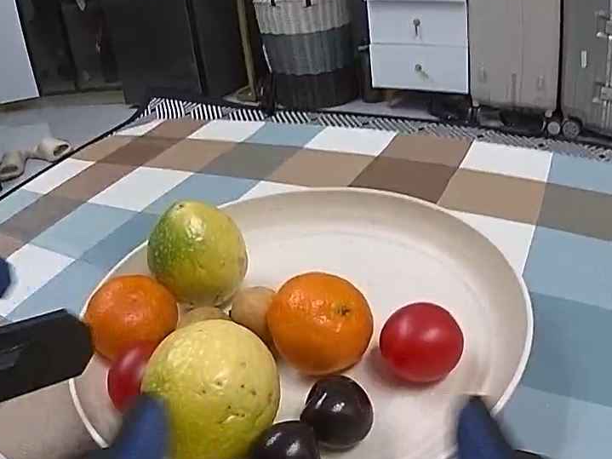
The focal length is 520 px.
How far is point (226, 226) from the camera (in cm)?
24.6
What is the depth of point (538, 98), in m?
1.66
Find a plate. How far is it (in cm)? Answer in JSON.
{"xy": [402, 249], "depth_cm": 27.5}
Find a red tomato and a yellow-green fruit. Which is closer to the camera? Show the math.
Red tomato: pixel (420, 338), depth ≈ 19.4 cm
Yellow-green fruit: pixel (212, 372), depth ≈ 16.5 cm
Comparison: 16.5 < 19.4
Closer: yellow-green fruit
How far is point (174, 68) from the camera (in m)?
2.26
